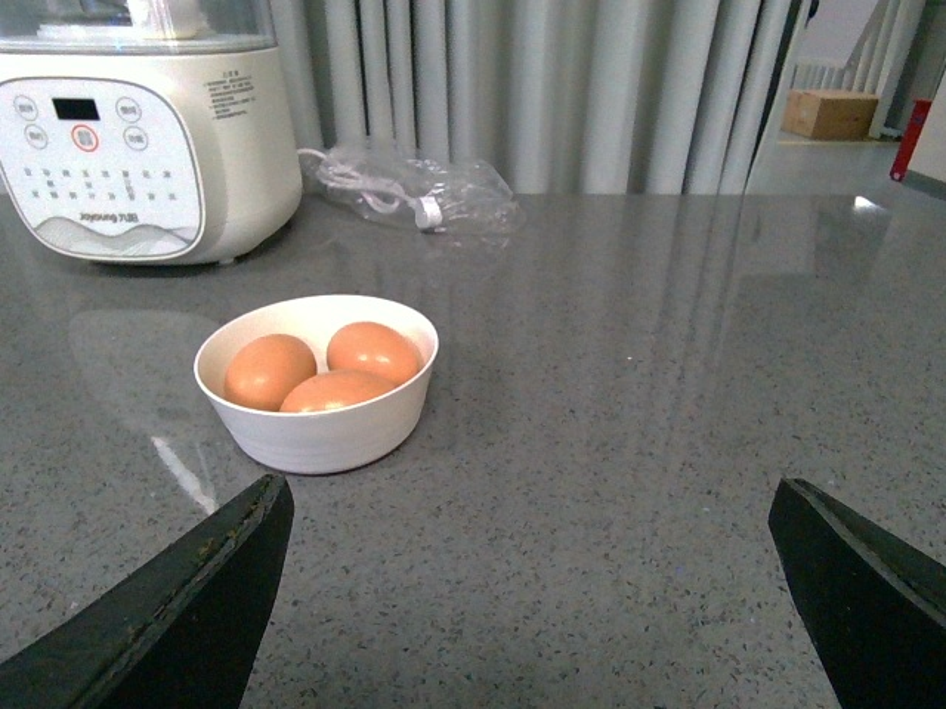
From the wrist camera view, how far is the egg at x=274, y=362 from the fingertips? Answer in a sentence.
Answer:
From the fingertips, the distance to the egg at x=274, y=362 comes to 217 mm.
From the wrist camera view, how far is the white bowl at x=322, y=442 from the fingertips? Answer in a sentence.
Answer:
From the fingertips, the distance to the white bowl comes to 172 mm.
